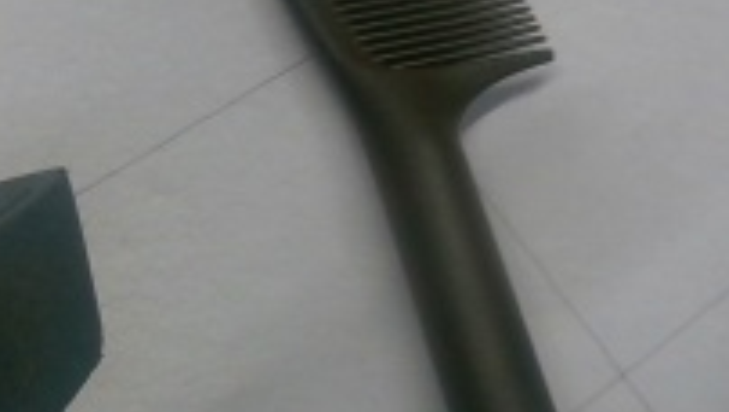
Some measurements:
- What is the distance between the camera and the comb at pixel (463, 272)? Round it. Tell me briefly.
- Close to 0.15 meters.
- Taking 0.41 meters as the threshold, is the spot at (719, 37) beyond it from the camera? Return a boolean.
- false
- Could you estimate how far the spot at (315, 309) is from the camera? Round it. Tell me briefly.
- Roughly 0.15 meters.
- Camera distance of the spot at (647, 41)? Round it. Tell me briefly.
- Estimated at 0.17 meters.
- Estimate depth: the spot at (532, 5). Round it. Answer in a sentence.
- I'd say 0.18 meters.
- Give an estimate of the distance between the spot at (532, 5) and the spot at (341, 59). Round it. Answer in a sentence.
- I'd say 0.05 meters.
